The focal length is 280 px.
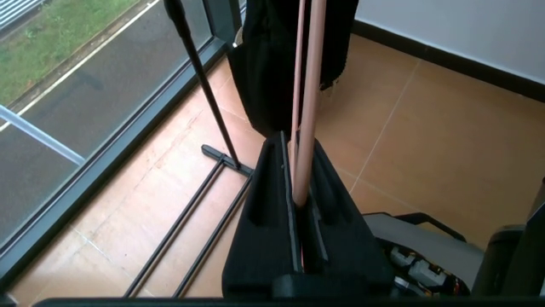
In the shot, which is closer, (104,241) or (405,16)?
(104,241)

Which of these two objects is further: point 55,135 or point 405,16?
point 405,16

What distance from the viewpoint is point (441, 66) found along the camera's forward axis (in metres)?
1.494

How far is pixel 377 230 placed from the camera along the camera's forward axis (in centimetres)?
85.7

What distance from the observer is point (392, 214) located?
44.98 inches

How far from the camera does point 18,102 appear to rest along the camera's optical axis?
3.055 feet

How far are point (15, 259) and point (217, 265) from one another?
2.669 ft

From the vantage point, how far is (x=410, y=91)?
1433 mm

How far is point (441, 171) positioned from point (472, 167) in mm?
140

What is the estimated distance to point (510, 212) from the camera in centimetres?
111.7

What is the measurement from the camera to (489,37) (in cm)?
126.9

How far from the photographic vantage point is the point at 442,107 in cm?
137.1

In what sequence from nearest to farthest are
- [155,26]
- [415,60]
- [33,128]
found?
[33,128], [155,26], [415,60]

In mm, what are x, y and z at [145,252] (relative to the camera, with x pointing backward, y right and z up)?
(-1139, -514, -409)

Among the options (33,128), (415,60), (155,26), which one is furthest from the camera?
(415,60)

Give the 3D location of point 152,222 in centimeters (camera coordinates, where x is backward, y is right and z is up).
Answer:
(-119.8, -50.6, -29.6)

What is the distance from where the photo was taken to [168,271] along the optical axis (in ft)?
3.597

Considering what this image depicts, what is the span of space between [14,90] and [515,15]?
6.324ft

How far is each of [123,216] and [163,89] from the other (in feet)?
2.165

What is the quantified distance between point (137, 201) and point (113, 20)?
0.755 m

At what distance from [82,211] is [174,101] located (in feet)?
2.227

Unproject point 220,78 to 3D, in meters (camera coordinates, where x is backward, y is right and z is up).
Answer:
(-1.547, -0.271, 0.420)

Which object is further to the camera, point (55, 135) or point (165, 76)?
point (165, 76)
